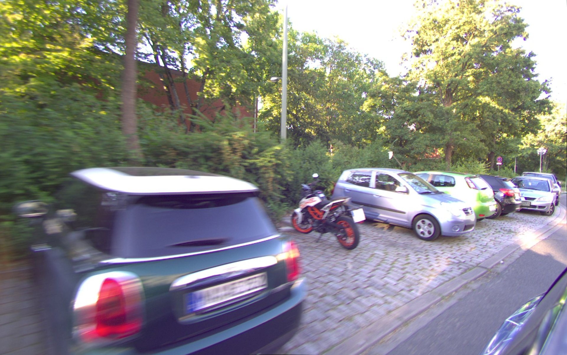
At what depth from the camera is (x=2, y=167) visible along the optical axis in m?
4.09

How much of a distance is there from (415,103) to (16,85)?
1824 centimetres

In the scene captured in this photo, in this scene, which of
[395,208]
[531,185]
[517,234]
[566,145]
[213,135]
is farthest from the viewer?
[566,145]

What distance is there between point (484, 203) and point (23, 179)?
9.99 metres

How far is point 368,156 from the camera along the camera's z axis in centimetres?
1255

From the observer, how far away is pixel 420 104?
14.9 metres

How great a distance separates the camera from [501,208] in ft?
31.4

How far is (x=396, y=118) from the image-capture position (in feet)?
49.4

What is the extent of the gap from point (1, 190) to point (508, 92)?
59.7 feet

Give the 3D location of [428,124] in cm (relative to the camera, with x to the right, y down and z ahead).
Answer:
(767, -245, 1510)

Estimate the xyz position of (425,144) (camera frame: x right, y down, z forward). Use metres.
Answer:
(6.99, -1.38, 14.09)

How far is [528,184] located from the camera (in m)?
13.9

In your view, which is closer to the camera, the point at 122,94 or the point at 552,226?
the point at 122,94

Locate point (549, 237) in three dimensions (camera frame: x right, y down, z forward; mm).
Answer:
(6671, 1512, 7253)

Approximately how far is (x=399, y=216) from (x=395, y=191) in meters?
0.58

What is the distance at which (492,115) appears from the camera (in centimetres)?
1714

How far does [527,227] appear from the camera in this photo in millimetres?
8449

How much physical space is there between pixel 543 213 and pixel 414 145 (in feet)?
17.9

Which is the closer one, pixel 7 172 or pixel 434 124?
pixel 7 172

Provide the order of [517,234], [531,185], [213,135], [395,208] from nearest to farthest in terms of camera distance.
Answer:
[213,135], [395,208], [517,234], [531,185]

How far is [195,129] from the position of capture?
7346 millimetres

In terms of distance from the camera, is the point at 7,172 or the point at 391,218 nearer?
the point at 7,172

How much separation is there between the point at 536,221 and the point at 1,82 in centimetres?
1873
